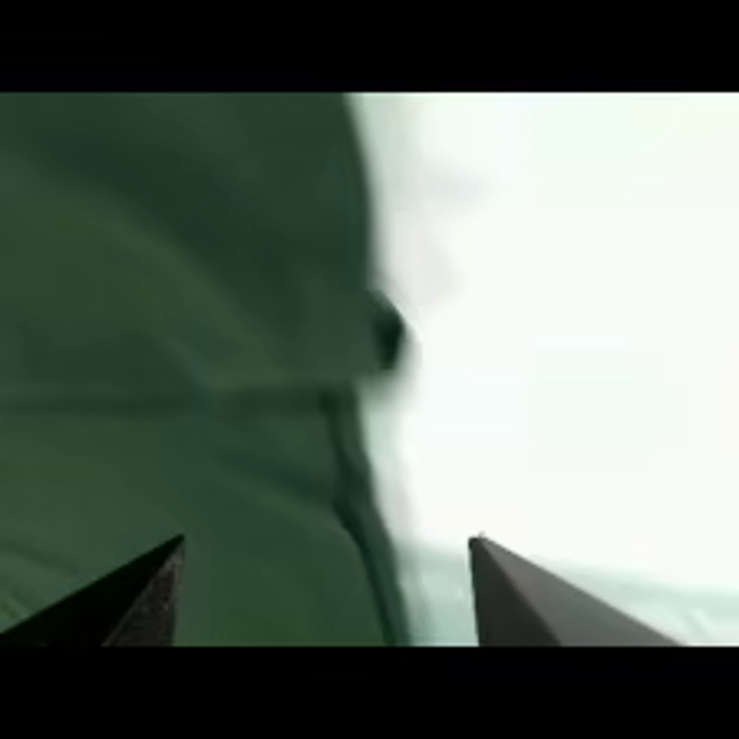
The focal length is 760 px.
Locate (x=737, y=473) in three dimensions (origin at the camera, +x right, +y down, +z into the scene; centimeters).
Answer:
(11.8, 1.8, 21.5)

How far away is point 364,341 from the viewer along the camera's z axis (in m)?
0.240

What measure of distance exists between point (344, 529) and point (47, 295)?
0.468ft

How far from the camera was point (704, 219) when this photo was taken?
0.604 ft

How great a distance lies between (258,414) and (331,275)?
6.5cm

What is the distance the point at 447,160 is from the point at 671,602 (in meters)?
0.158

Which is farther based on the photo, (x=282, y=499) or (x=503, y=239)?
(x=282, y=499)

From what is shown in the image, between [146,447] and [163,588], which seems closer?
[163,588]

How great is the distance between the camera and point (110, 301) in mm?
273

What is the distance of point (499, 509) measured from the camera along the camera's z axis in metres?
0.256

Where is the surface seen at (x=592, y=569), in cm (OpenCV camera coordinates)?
(9.0, 5.3, 25.2)

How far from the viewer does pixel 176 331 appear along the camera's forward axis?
0.269m

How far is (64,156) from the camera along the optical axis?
24.8cm

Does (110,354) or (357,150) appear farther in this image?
(110,354)

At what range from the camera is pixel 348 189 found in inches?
8.48

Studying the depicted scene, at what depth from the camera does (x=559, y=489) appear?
0.242 meters

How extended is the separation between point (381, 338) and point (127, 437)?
4.98 inches

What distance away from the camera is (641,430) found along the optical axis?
219 millimetres

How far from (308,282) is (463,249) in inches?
1.99

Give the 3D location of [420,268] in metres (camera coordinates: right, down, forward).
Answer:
(0.029, -0.041, 0.220)

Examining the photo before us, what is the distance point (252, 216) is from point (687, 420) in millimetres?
140
